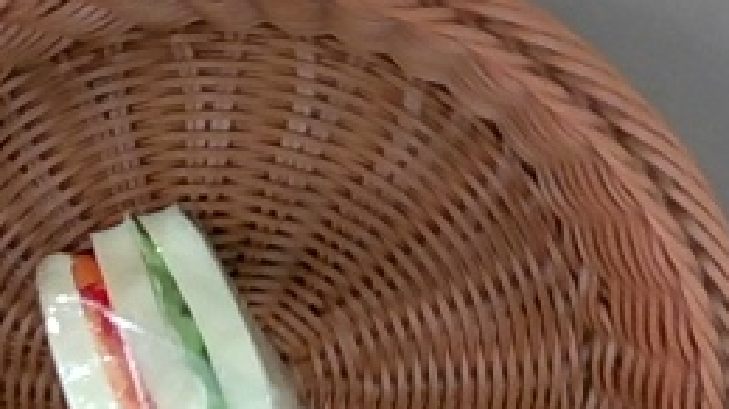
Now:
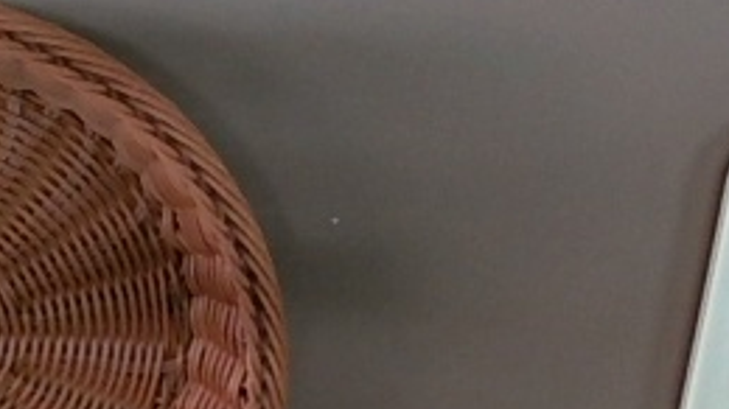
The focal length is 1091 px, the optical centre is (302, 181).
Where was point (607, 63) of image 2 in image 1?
out of view
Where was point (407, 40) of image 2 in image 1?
out of view
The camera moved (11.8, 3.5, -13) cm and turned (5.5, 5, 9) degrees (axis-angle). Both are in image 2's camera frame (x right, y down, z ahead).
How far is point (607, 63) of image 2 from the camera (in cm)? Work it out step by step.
Same point in image 1: out of view, so can't triangulate
Estimated depth: about 47.0 cm
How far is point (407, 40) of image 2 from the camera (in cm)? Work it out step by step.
Same point in image 1: out of view, so can't triangulate
Estimated depth: about 45.8 cm
